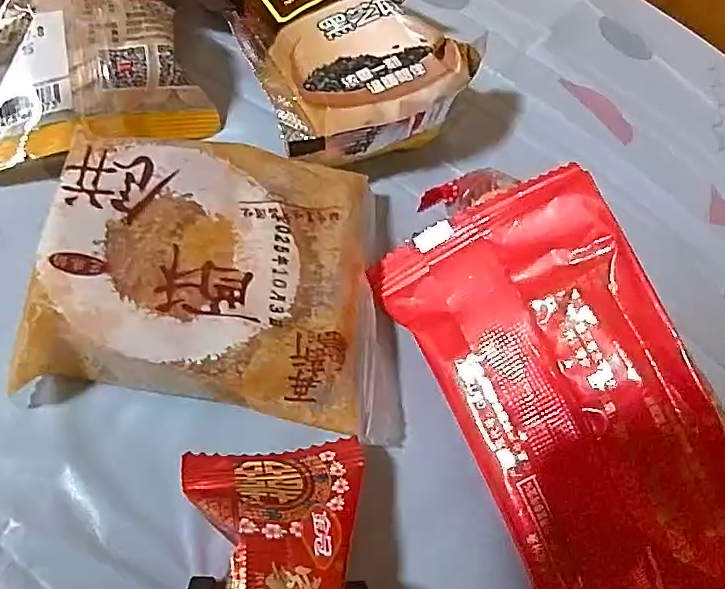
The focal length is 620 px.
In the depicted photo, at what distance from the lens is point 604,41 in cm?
26.6

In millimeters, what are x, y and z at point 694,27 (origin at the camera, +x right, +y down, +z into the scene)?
(220, -187, 336)

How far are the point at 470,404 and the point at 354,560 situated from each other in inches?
1.64

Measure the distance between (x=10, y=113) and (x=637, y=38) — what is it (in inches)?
11.22

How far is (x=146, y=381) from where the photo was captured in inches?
4.66

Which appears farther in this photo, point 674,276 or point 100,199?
point 674,276

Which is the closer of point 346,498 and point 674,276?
point 346,498

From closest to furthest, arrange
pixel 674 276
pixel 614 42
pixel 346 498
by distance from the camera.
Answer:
pixel 346 498 < pixel 674 276 < pixel 614 42

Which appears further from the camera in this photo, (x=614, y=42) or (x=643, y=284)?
(x=614, y=42)

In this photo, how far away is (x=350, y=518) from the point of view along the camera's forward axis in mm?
107

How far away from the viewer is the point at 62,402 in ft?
0.40

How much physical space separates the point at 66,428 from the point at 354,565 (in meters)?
0.07

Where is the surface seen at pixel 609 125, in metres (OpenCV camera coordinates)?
(0.098, -0.070, 0.224)

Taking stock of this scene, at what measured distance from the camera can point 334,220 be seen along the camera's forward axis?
0.484 feet

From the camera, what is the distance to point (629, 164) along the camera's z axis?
0.697 feet

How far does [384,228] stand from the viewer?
0.555ft

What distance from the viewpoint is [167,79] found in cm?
16.7

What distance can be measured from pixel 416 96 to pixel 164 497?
0.12 meters

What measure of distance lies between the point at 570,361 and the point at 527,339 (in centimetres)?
1.0

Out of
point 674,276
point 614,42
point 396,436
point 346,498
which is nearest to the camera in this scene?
point 346,498

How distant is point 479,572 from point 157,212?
105mm

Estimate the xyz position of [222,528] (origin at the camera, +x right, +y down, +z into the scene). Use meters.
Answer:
(-0.026, 0.043, 0.106)

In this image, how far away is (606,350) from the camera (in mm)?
122
